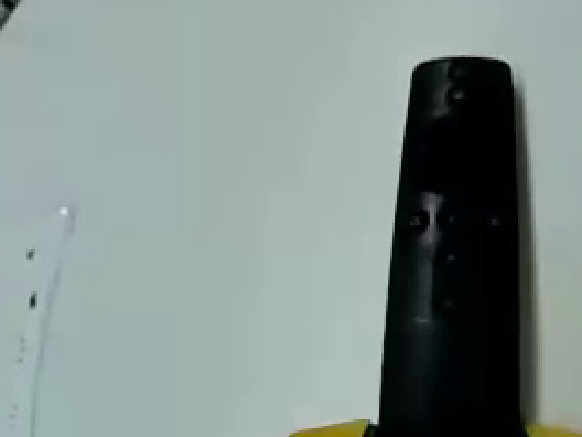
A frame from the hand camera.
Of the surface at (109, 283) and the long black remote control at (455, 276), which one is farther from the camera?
The surface at (109, 283).
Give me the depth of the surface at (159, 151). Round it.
25 centimeters.
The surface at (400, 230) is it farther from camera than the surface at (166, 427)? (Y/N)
N.
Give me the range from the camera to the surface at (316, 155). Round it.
19 centimeters.
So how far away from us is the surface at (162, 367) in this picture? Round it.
20 centimeters.
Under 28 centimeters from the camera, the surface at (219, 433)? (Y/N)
Y.
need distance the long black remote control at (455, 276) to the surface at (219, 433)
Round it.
12 centimeters.
